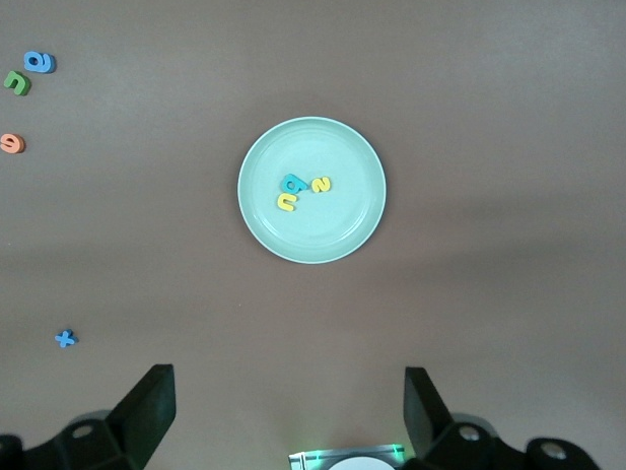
<question>What's the camera's distance to the green plate near (310,238) in centimetres? Answer in JSON.</question>
<answer>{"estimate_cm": 56.3}</answer>
<question>distance camera the point at (240,342)
Report lengths in centimetres. Answer in JSON.</question>
<answer>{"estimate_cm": 61.5}</answer>
<question>I need the actual distance from the point at (240,342) to the green plate near (310,238), not the on-screen one. Report lengths in centimetres. Answer in JSON.</question>
<answer>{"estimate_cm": 20.4}</answer>
<question>How distant is the point at (395,74) from the point at (612,120) in centimetres? Answer in JSON.</question>
<answer>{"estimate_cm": 30.1}</answer>
<question>Distance of the point at (351,288) from camera < 100 centimeters? Answer in JSON.</question>
<answer>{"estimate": true}</answer>
<question>Estimate the distance between the camera and the point at (612,120). Report lengths in centimetres. Answer in JSON.</question>
<answer>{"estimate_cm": 51.7}</answer>
